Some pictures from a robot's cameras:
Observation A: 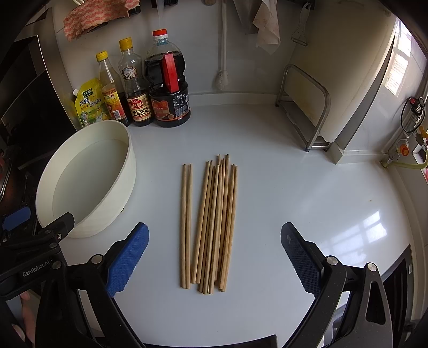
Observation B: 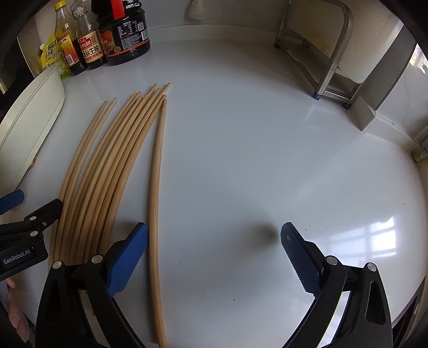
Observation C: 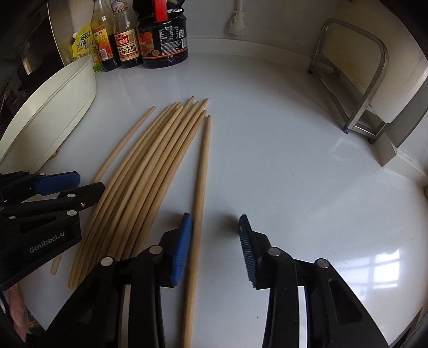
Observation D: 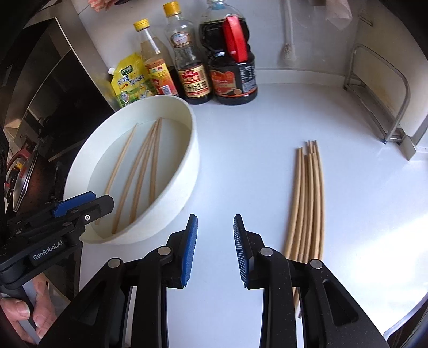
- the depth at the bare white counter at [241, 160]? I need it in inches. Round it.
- 10 inches
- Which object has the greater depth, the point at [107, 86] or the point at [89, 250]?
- the point at [107, 86]
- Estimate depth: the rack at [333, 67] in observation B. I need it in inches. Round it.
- 5 inches
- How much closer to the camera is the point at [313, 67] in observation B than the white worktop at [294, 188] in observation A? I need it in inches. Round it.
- 5 inches
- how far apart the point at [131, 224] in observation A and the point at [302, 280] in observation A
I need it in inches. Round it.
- 11 inches
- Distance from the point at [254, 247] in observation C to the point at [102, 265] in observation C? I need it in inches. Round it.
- 3 inches
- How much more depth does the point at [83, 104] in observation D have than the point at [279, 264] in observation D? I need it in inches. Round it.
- 10 inches
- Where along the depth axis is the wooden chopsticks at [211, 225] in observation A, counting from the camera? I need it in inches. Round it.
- 10 inches
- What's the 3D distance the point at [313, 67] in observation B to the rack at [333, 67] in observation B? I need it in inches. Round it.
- 3 inches
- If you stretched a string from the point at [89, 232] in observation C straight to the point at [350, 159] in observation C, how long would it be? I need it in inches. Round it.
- 12 inches
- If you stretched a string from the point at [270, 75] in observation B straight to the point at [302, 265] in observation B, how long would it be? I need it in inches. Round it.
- 10 inches
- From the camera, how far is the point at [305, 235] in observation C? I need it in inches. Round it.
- 5 inches
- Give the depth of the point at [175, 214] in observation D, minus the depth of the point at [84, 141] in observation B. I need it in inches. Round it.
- 3 inches
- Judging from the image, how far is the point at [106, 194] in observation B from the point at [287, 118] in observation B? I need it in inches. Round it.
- 8 inches
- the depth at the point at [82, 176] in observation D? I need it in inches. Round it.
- 11 inches
